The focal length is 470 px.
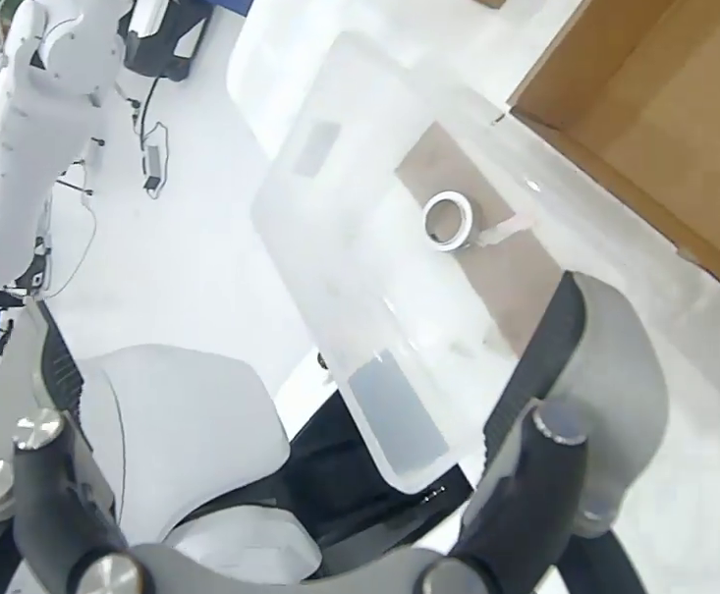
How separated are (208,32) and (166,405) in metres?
2.321

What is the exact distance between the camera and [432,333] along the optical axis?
415 millimetres

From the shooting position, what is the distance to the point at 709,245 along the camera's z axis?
0.928ft

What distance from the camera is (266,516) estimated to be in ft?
1.686

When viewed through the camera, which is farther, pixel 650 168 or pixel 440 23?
pixel 440 23

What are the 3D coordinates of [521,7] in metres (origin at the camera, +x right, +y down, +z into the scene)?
(0.126, -0.222, 0.370)

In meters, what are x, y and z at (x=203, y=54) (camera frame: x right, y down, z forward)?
(-0.739, -1.217, 2.190)

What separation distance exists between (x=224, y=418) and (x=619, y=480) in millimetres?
442

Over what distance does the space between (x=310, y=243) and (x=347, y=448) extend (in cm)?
58.5

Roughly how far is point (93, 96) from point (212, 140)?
5.580ft

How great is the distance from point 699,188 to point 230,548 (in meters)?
0.480

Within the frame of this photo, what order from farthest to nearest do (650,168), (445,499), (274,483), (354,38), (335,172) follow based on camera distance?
(445,499), (274,483), (335,172), (354,38), (650,168)

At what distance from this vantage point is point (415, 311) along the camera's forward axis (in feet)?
1.401

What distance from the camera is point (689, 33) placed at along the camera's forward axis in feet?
0.963

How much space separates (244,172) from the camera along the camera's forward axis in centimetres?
187.2

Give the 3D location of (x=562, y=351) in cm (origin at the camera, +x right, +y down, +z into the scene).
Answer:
(3.6, 1.0, 9.2)

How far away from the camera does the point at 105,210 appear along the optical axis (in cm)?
296.4

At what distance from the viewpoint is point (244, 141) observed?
6.194 ft

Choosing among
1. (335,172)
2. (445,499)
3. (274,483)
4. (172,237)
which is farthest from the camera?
(172,237)

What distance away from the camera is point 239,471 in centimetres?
47.0

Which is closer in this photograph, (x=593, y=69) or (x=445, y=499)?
(x=593, y=69)

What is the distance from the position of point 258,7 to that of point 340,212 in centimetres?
36.0
